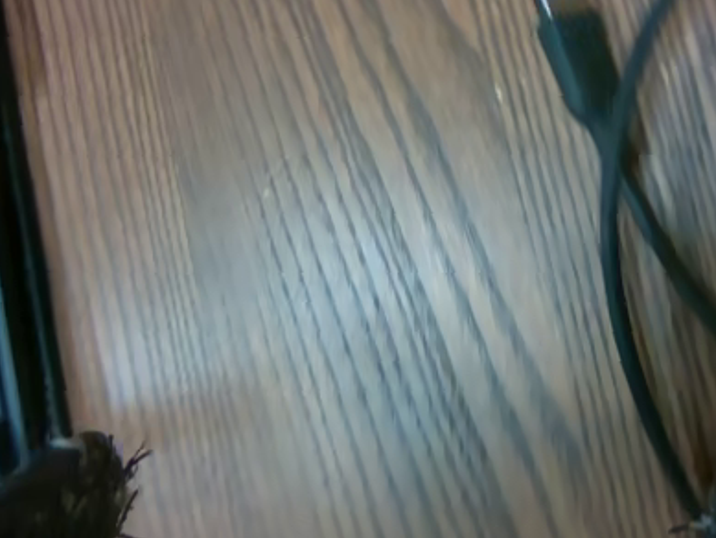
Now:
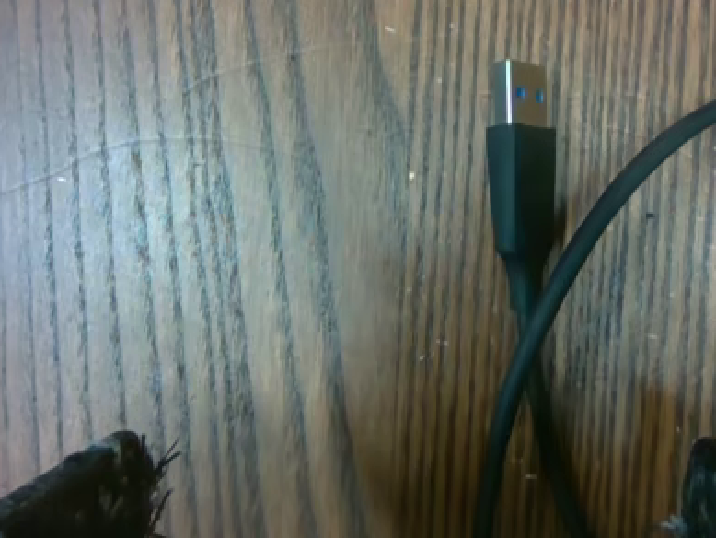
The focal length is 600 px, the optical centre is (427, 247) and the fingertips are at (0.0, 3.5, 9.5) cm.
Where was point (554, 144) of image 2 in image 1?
[602, 18]
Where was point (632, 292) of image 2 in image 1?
[713, 116]
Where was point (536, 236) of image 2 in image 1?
[598, 88]
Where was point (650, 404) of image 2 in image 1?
out of view
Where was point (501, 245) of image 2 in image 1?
[574, 109]
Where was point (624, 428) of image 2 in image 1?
out of view
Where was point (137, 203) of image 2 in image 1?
[315, 191]
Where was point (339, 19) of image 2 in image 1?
[410, 0]
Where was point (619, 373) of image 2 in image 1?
out of view
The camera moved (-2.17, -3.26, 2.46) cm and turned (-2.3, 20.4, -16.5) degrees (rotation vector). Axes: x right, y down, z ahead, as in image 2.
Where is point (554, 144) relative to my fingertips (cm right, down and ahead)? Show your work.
In image 1: (602, 18)
Lens distortion: small
Corrected for the turn = (602, 18) rotated by (2.3, -20.4, 16.5) degrees = (446, 31)
Shift in y = 31 - 144 = -113 px
Pixels from centre = 31 - 247 = -216 px
Depth = (focal length * move down - pixels from centre * move ahead) / shift = (600 * (-3.26) - (-216) * 2.46) / (-113) = (-1956 - (-531.36)) / (-113) = -1424.64 / (-113) = 12.6 cm
Right of the camera = (x - centre x) * depth / focal length = (554 - 427) * 12.6 / 600 = 2.7 cm
Down from the camera = (y - centre y) * depth / focal length = (144 - 247) * 12.6 / 600 = -2.2 cm
From the fingertips = (right, down, depth) - fingertips = (2.7, -2.2, 12.6) - (0.0, 3.5, 9.5) = (2.7, -5.7, 3.1) cm
Between the fingers? no
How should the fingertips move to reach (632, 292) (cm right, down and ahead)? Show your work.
In image 1: (713, 116)
Lens distortion: small
Corrected for the turn = (713, 116) rotated by (2.3, -20.4, 16.5) degrees = (509, 155)
Shift in y = 155 - 292 = -137 px
Pixels from centre = 155 - 247 = -92 px
Depth = (focal length * move down - pixels from centre * move ahead) / shift = (600 * (-3.26) - (-92) * 2.46) / (-137) = (-1956 - (-226.32)) / (-137) = -1729.68 / (-137) = 12.6 cm
Right of the camera = (x - centre x) * depth / focal length = (632 - 427) * 12.6 / 600 = 4.3 cm
Down from the camera = (y - centre y) * depth / focal length = (292 - 247) * 12.6 / 600 = 0.9 cm
From the fingertips = (right, down, depth) - fingertips = (4.3, 0.9, 12.6) - (0.0, 3.5, 9.5) = (4.3, -2.6, 3.1) cm
Between the fingers? no
